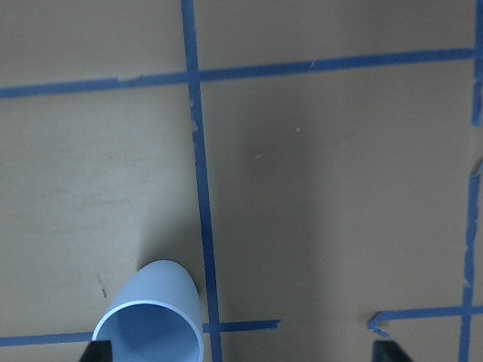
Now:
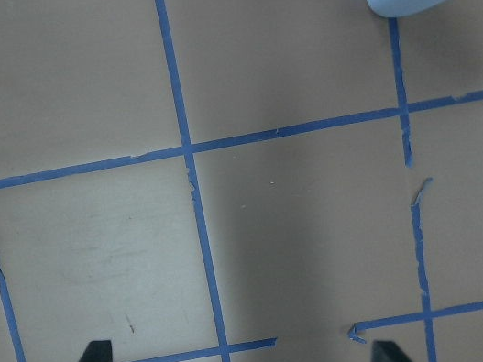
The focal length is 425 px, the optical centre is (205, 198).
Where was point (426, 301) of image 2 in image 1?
[468, 294]
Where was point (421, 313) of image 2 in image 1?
[459, 308]
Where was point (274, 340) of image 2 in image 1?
[277, 322]
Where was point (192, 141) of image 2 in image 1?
[201, 67]
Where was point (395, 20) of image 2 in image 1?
out of view
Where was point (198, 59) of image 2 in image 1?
out of view
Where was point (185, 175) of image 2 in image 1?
[187, 110]
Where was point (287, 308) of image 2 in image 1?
[296, 287]
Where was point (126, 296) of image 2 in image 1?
[101, 254]
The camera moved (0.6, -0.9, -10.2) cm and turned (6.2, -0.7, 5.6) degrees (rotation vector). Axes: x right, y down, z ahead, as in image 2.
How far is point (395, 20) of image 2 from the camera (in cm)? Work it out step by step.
In image 1: out of view, so can't triangulate
Depth ≈ 45.2 cm
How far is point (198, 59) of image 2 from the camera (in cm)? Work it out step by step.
In image 1: out of view, so can't triangulate
Depth ≈ 45.9 cm
